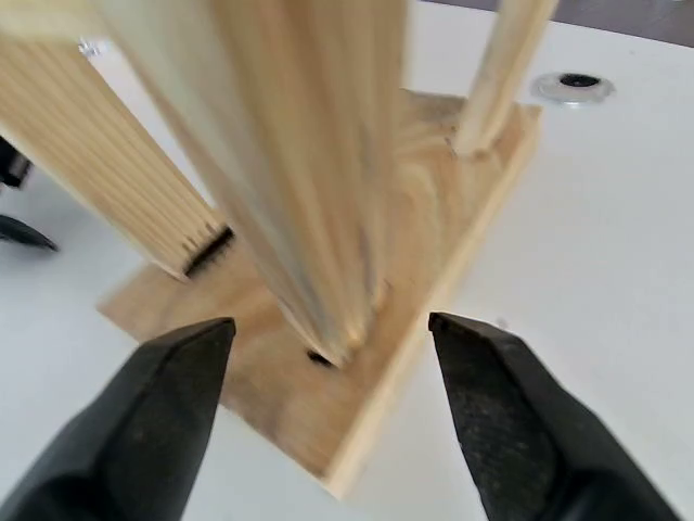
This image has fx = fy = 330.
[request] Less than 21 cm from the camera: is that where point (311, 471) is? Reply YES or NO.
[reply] YES.
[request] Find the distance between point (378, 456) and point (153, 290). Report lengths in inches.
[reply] My estimate is 6 in.
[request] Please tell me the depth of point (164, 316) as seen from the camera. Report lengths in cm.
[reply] Roughly 16 cm.
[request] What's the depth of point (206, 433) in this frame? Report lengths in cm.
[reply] Looks like 8 cm.
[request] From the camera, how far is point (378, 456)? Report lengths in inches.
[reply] 4 in, roughly.
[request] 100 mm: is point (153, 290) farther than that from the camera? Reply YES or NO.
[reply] YES.
